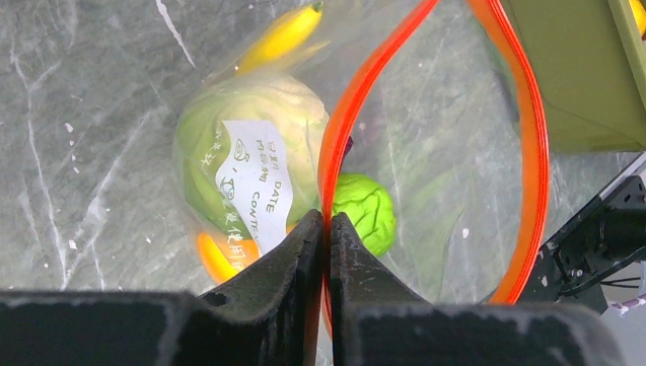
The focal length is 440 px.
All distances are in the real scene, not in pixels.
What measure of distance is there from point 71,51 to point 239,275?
0.996 ft

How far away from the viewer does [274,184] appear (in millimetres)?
229

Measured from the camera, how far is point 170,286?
0.34m

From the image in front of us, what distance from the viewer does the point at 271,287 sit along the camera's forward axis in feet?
0.28

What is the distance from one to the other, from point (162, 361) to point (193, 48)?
35.6cm

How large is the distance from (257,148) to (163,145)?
0.15 metres

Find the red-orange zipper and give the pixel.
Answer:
[354,93]

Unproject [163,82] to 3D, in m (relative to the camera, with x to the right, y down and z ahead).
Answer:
(-0.124, -0.079, 0.344)

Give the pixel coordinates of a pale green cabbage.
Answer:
(201, 145)

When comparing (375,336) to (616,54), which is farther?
(616,54)

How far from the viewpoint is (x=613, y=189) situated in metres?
0.56

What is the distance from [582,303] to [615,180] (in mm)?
175

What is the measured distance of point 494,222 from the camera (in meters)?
0.47

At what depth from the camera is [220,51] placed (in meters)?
0.36

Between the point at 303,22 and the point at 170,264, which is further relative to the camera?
the point at 170,264

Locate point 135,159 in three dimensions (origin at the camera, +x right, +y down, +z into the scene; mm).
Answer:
(-140, -18, 333)

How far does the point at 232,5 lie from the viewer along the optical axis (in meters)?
0.37

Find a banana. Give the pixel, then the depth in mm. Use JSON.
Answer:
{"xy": [282, 33], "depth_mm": 277}

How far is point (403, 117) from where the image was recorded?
0.43 meters

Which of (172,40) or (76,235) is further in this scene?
(172,40)
